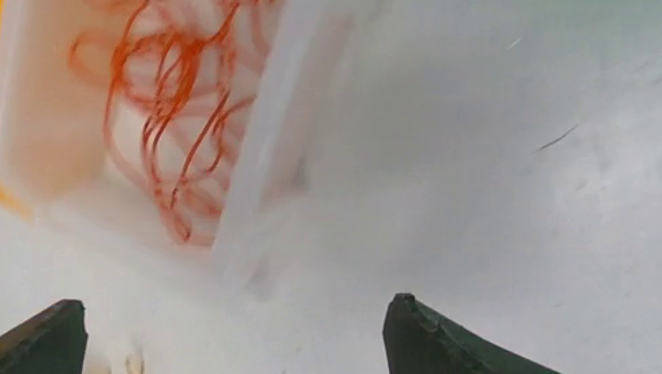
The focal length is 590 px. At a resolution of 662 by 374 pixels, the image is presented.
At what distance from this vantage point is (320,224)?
0.905ft

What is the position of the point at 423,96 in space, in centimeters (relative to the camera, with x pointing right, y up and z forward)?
(3.7, 3.7, 25.8)

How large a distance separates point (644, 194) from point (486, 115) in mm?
65

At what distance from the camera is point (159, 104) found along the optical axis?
27.7 cm

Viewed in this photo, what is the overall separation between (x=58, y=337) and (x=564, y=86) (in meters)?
0.206

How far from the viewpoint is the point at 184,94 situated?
275 millimetres

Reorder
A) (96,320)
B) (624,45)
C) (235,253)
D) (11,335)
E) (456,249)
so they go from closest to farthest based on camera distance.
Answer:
1. (11,335)
2. (235,253)
3. (624,45)
4. (456,249)
5. (96,320)

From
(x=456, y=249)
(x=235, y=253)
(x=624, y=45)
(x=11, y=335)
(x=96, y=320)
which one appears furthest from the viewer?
(x=96, y=320)

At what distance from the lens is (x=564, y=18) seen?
242 millimetres

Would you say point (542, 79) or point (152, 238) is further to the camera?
point (152, 238)

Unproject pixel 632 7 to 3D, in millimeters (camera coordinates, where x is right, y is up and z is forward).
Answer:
(107, 64, 236)

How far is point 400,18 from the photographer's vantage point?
0.256 metres

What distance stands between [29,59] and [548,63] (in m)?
0.202

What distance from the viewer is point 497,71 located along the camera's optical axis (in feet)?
0.820

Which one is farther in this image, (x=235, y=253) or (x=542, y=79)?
(x=542, y=79)

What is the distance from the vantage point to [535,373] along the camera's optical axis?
9.7cm

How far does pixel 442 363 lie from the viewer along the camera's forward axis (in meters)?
0.111

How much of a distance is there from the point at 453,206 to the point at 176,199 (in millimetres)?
131

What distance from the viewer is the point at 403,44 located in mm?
257

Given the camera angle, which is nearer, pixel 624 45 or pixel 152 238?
pixel 624 45

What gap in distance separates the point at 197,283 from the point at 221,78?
0.321 feet

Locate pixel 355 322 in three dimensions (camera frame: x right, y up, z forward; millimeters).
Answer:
(11, -64, 278)

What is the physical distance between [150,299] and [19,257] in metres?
0.092
